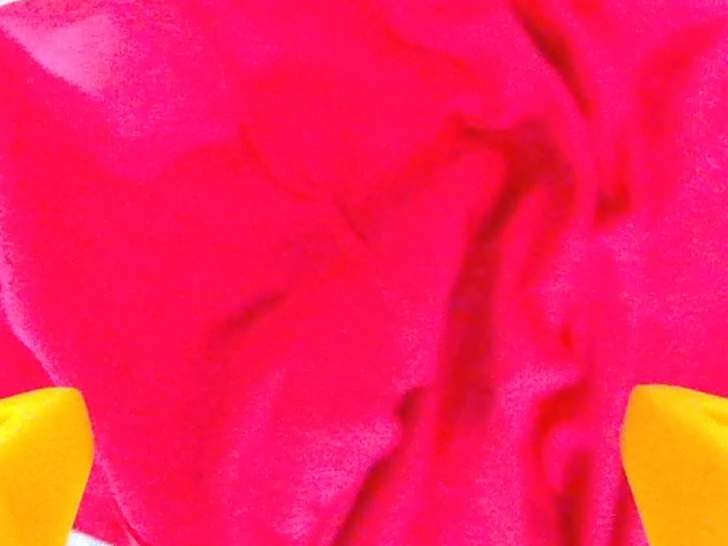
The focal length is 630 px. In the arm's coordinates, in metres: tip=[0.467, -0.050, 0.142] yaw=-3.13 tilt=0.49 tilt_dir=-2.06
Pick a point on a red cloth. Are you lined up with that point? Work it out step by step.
Red cloth: at (426, 136)
Spot straight below the gripper: (266, 282)
Error right in the image ≈ 0.055 m
Error up in the image ≈ 0.047 m
Image right, in the arm's axes = (cos(yaw), sin(yaw)) = (cos(-3.13), sin(-3.13)) = (-1.000, -0.012)
Image up, in the arm's axes = (-sin(yaw), cos(yaw)) = (0.012, -1.000)
Move = error right × image right + error up × image up = 0.055 × (-1.000, -0.012) + 0.047 × (0.012, -1.000) = (-0.054, -0.048) m
Goal = tip + move = (0.467, -0.050) + (-0.054, -0.048) = (0.413, -0.098) m
Distance to move = √((-0.054)² + (-0.048)²) = 0.072 m
Lined up (within 0.02 m)? 0.072 ≥ 0.02, so no
